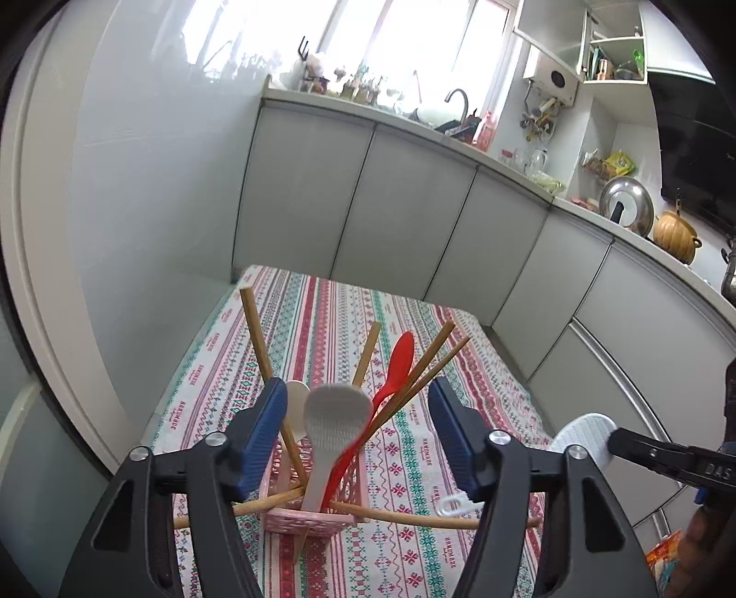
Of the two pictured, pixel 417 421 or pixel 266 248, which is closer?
pixel 417 421

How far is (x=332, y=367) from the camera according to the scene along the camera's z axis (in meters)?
0.429

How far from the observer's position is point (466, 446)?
0.075 meters

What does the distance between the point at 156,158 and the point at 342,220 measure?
2.315ft

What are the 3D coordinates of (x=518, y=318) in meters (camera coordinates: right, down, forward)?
(0.701, 0.032, 1.110)

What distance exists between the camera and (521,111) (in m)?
1.166

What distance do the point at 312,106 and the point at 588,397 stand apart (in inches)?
51.90

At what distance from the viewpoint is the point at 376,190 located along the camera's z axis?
932 millimetres

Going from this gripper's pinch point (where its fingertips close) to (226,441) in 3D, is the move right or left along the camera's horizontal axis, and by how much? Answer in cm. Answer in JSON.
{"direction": "left", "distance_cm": 4.0}

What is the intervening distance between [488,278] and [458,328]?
62.5 cm

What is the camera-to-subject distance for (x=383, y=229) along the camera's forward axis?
1012 millimetres

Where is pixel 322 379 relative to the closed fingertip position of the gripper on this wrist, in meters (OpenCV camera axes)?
(-0.054, 0.066, 0.272)

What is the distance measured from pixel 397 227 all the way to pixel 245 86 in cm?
71.9

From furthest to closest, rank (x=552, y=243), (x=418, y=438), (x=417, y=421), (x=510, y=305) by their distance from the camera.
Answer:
(x=510, y=305), (x=552, y=243), (x=417, y=421), (x=418, y=438)

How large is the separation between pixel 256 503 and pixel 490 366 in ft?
1.773

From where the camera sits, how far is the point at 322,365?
42.6 cm

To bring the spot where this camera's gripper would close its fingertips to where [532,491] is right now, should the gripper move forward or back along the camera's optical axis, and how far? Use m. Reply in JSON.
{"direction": "back", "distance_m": 0.069}

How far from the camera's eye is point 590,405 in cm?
63.9

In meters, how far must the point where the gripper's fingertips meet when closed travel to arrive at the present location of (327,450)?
0.077

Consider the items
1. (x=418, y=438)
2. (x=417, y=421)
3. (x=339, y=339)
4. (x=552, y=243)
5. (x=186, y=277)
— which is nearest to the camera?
(x=418, y=438)

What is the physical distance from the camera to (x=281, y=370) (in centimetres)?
39.0

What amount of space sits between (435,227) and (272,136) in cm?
68.3

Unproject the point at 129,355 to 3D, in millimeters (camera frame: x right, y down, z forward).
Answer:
(-454, 88, 416)

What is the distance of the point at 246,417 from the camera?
8.7cm

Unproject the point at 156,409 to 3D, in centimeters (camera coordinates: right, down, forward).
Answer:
(-51.2, 24.9, 54.4)

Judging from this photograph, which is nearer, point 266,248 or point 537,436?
point 537,436
